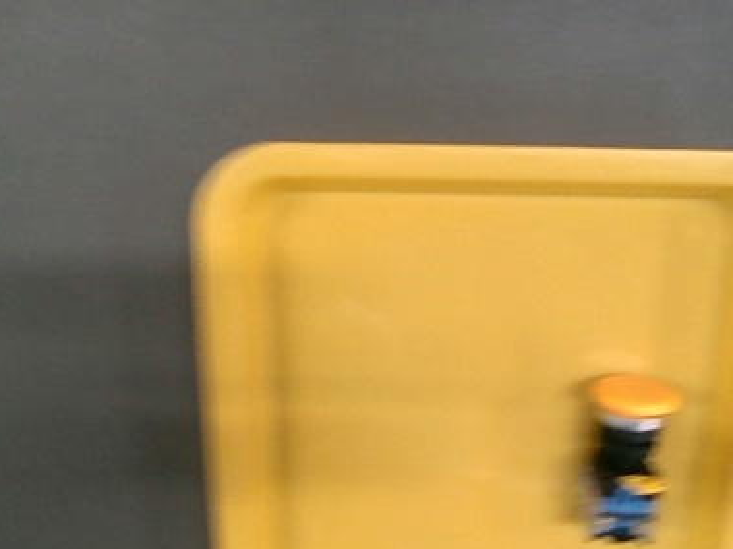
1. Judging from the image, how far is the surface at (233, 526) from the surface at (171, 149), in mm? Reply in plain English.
roughly 189 millimeters
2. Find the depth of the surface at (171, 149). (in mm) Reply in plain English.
Somewhere near 359 millimeters.
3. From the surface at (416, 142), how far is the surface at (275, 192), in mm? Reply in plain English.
Somewhere around 69 millimeters.
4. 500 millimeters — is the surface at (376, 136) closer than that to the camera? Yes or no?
Yes.
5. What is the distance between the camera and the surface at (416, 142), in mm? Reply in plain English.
About 350 millimeters.
